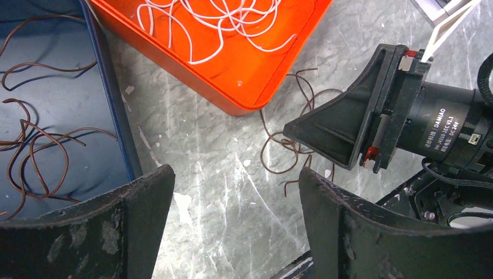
the navy tray @ (72,101) lateral offset = 154 millimetres to the left.
camera depth of the navy tray @ (72,101) = 229 millimetres.
the orange tray @ (238,78) distance (gripper tips) = 153 millimetres.
